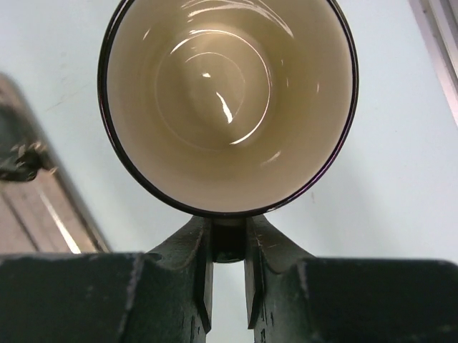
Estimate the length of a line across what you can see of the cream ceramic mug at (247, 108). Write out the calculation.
True size ≈ 8.9 cm
Edges: (101, 108), (354, 108)
Size in the image = 354 - 101 = 253 px
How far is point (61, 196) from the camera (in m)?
0.32
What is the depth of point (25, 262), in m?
0.03
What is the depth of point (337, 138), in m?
0.11
